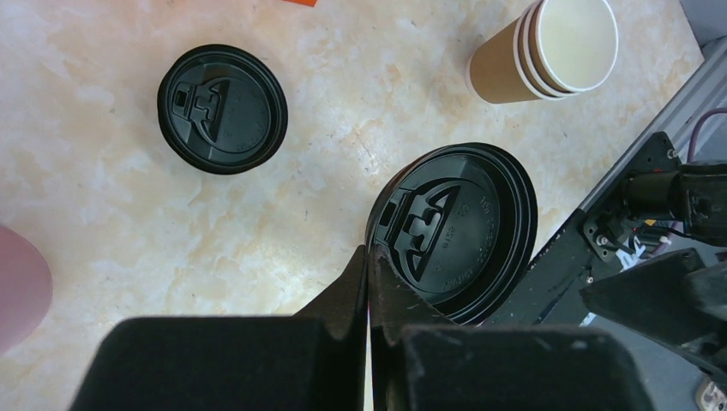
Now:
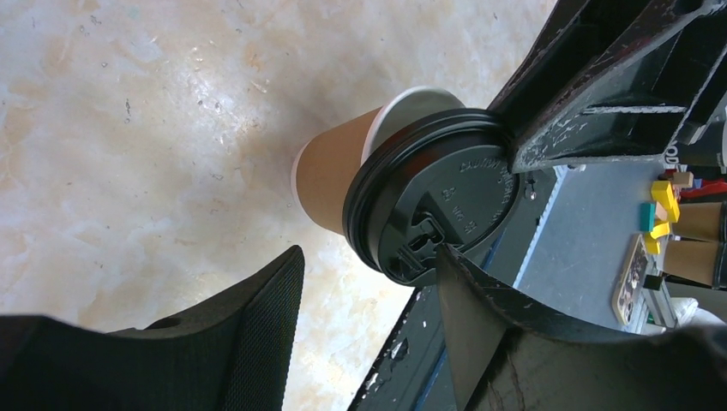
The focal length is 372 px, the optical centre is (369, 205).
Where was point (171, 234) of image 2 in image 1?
[317, 279]
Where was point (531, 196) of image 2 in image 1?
[589, 280]
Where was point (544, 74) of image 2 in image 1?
moved
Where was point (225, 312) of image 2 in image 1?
on the gripper
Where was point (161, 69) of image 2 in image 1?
[324, 193]
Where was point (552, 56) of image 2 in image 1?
moved
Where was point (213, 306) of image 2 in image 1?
on the gripper
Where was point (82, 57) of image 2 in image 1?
[291, 190]
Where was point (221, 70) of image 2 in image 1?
[354, 191]
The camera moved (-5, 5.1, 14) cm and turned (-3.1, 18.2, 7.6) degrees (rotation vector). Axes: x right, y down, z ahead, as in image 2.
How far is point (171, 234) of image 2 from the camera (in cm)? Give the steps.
Same point in image 1: (317, 279)
Lens distortion: small
With the camera's turn undone = (317, 279) rotated by (3.1, -18.2, -7.6) degrees = (198, 279)
Parallax in y = 279 − 234 = 45 px
Pixels from centre = 279 − 205 = 74 px
Depth = (focal length × move down − pixels from centre × move ahead) ÷ parallax = (372 × 5.1 − 74 × 14) ÷ 45 = (1897.2 − 1036) ÷ 45 = 861.2 ÷ 45 = 19.1 cm
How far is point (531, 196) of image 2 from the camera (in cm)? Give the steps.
Same point in image 1: (589, 280)
Lens distortion: small
With the camera's turn undone = (589, 280) rotated by (3.1, -18.2, -7.6) degrees = (456, 233)
Parallax in x = 456 − 531 = -75 px
Pixels from centre = 456 − 369 = 87 px
Depth = (focal length × move right − pixels from centre × move ahead) ÷ parallax = (372 × (-5) − 87 × 14) ÷ (-75) = (-1860 − 1218) ÷ (-75) = -3078 ÷ (-75) = 41.0 cm
